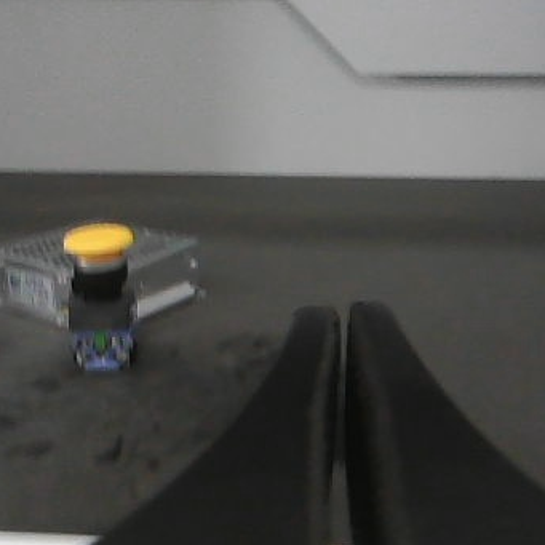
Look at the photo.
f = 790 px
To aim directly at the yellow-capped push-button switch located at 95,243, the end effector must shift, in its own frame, down.
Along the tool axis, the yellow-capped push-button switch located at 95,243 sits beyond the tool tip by 29.7 centimetres.
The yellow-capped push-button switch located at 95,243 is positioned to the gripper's left.
